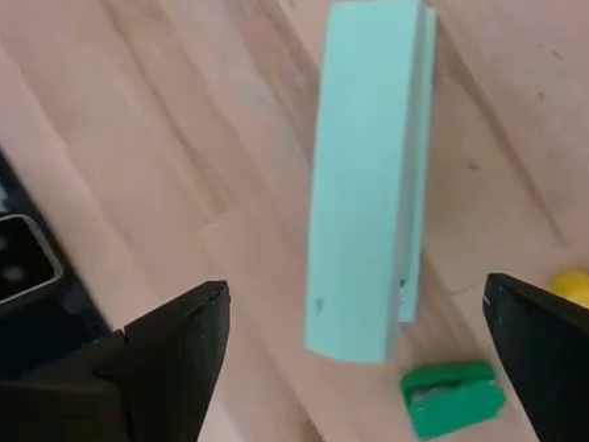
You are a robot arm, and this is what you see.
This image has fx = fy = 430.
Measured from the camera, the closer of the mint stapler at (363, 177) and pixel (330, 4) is the mint stapler at (363, 177).
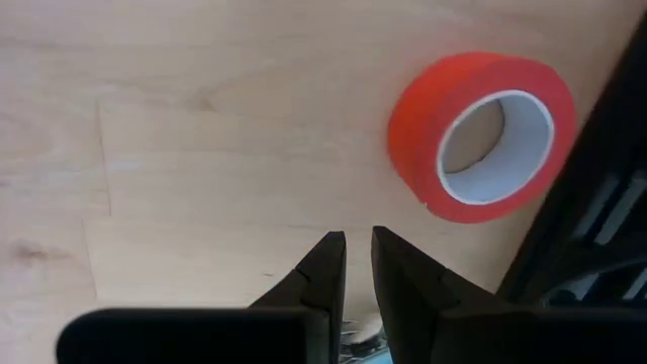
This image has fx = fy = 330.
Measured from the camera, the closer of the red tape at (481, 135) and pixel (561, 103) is pixel (561, 103).
